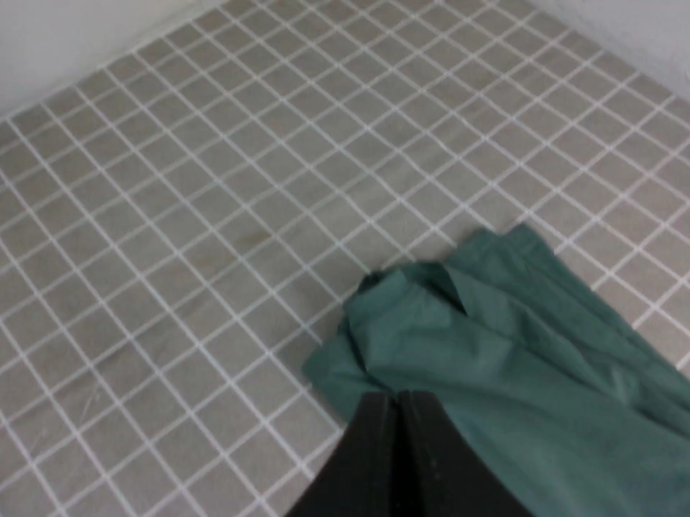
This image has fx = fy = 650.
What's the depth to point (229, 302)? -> 61.2 centimetres
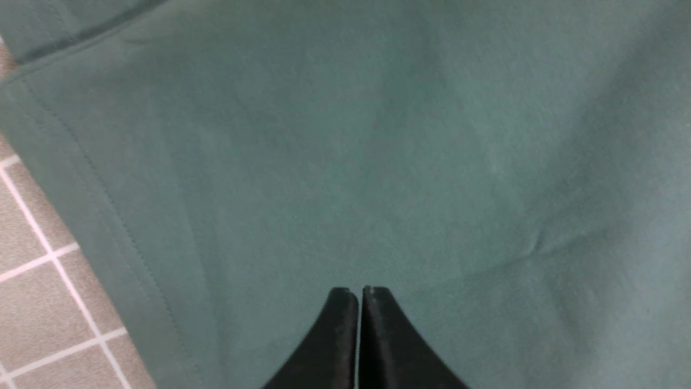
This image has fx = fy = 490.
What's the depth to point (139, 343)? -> 19.9 centimetres
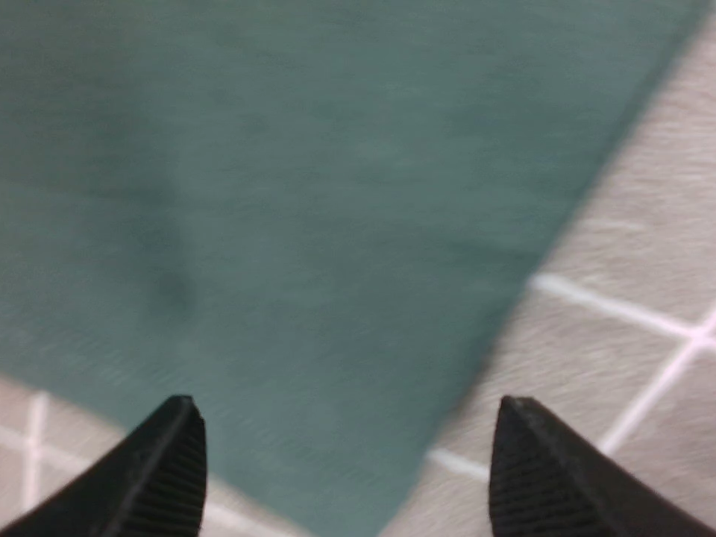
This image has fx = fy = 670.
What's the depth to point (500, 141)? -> 11.3 centimetres
